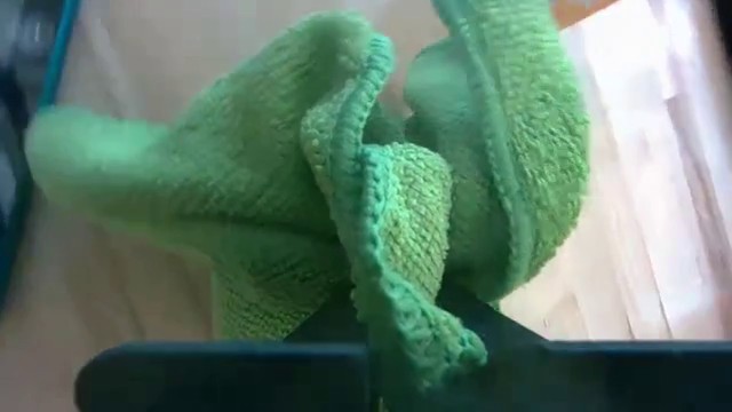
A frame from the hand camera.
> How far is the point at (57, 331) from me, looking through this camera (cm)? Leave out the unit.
11.3
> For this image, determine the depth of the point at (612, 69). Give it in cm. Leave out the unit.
27.2
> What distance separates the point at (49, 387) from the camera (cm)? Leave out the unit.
11.1
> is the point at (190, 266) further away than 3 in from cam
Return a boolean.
true
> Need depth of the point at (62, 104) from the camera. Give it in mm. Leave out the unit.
118
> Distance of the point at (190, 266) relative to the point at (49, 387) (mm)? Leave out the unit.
51
